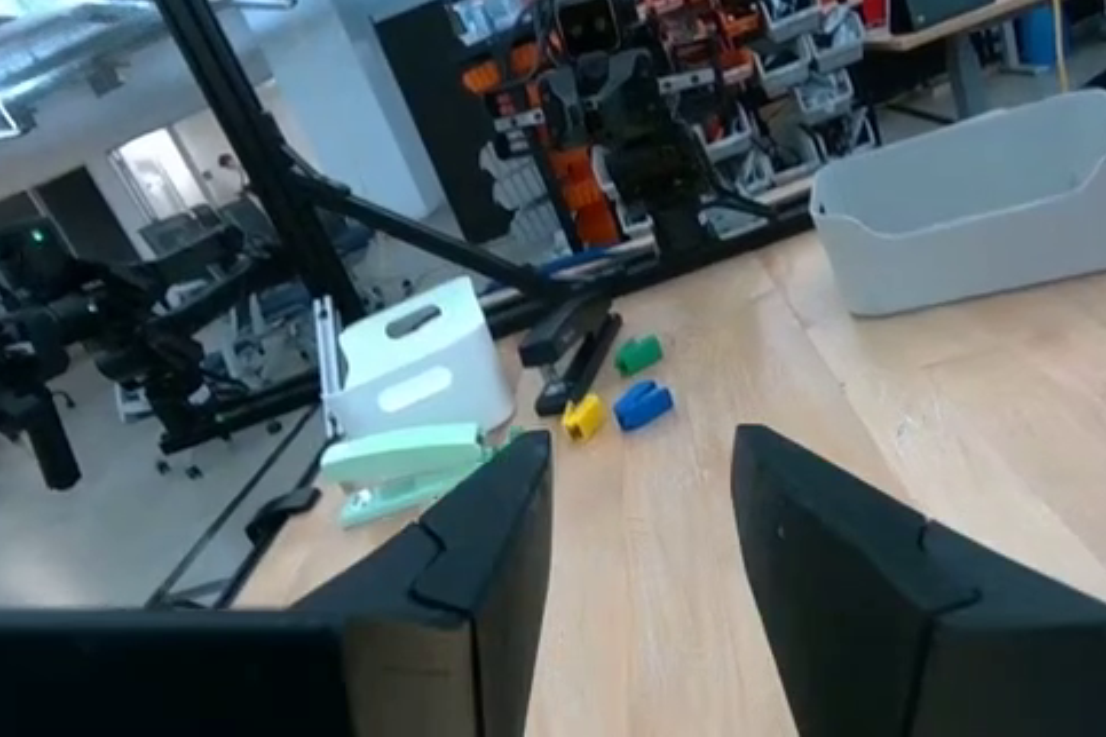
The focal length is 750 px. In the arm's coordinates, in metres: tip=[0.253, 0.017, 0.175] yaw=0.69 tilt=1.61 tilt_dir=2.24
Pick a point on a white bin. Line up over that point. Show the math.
White bin: pixel (994, 225)
Spot straight below the gripper: below the picture
Error right in the picture ≈ 0.223 m
Error up in the picture ≈ 0.350 m
Picture right, in the arm's axes = (cos(yaw), sin(yaw)) = (cos(0.69), sin(0.69)) = (0.771, 0.637)
Picture up, in the arm's axes = (-sin(yaw), cos(yaw)) = (-0.637, 0.771)
Move = error right × picture right + error up × picture up = 0.223 × (0.771, 0.637) + 0.350 × (-0.637, 0.771) = (-0.051, 0.412) m
Goal = tip + move = (0.253, 0.017) + (-0.051, 0.412) = (0.202, 0.429) m
Distance to move = √((-0.051)² + 0.412²) = 0.415 m
Already lined up (within 0.02 m)? 0.415 ≥ 0.02, so no
